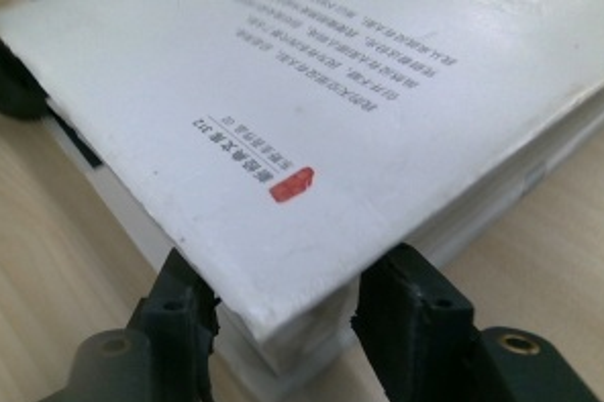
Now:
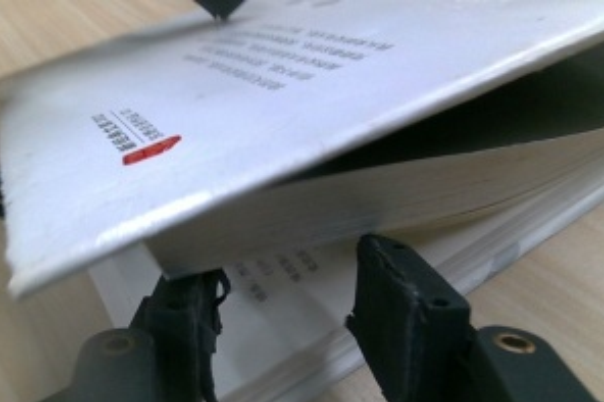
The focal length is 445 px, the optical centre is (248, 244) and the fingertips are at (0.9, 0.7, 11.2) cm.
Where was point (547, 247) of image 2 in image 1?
[562, 169]
